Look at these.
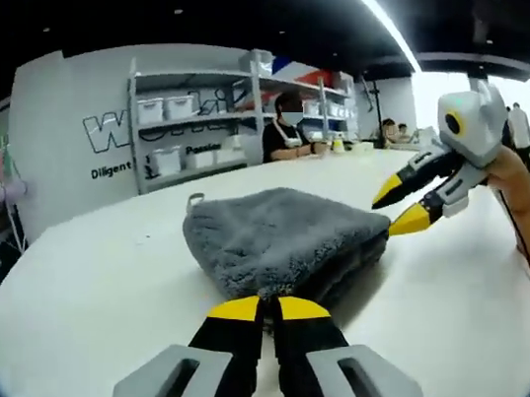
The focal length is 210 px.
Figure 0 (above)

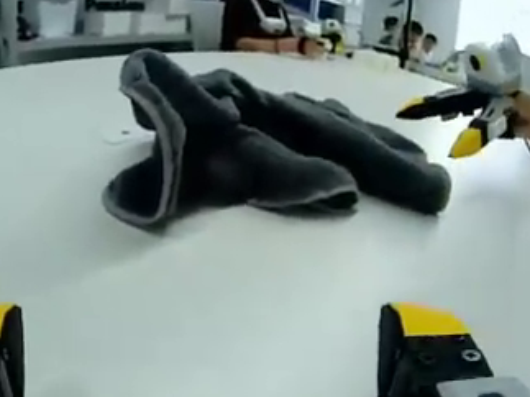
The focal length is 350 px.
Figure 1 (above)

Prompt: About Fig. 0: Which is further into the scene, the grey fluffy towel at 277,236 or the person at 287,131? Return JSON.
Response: {"answer": "person"}

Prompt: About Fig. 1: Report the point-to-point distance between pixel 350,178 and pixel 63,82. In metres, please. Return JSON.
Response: {"answer_m": 0.58}

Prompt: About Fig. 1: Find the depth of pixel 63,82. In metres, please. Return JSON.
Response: {"answer_m": 0.57}

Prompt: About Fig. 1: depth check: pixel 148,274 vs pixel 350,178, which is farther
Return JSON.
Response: {"answer": "pixel 350,178"}

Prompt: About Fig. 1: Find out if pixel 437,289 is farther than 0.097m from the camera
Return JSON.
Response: {"answer": true}

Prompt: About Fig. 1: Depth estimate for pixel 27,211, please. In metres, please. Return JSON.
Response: {"answer_m": 0.22}

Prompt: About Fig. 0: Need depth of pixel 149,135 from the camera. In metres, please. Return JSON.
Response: {"answer_m": 2.21}

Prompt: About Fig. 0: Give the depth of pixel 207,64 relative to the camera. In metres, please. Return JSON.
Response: {"answer_m": 2.53}

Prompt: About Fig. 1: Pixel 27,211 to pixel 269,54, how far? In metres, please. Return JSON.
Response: {"answer_m": 1.28}

